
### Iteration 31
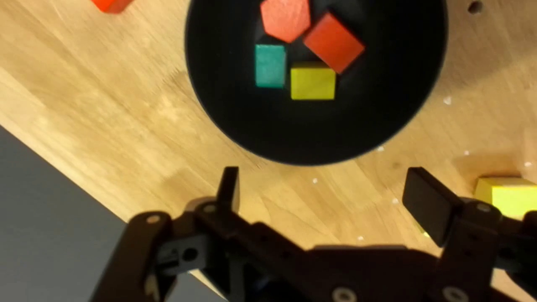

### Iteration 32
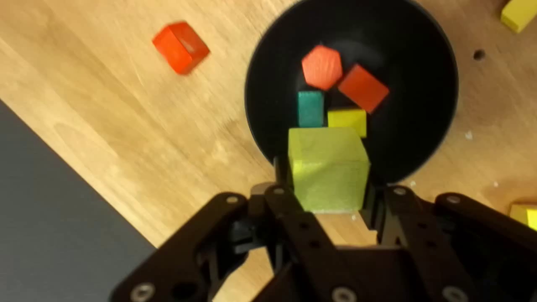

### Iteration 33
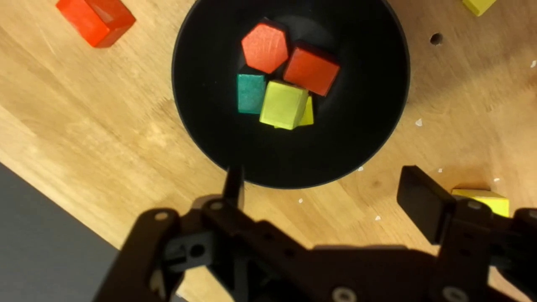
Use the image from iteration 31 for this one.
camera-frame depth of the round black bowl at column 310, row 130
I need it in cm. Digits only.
28
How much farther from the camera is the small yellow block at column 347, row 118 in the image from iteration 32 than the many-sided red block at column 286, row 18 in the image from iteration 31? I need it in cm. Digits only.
6
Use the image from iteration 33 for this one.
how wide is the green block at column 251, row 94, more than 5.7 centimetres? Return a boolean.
false
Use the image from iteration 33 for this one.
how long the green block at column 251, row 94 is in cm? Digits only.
3
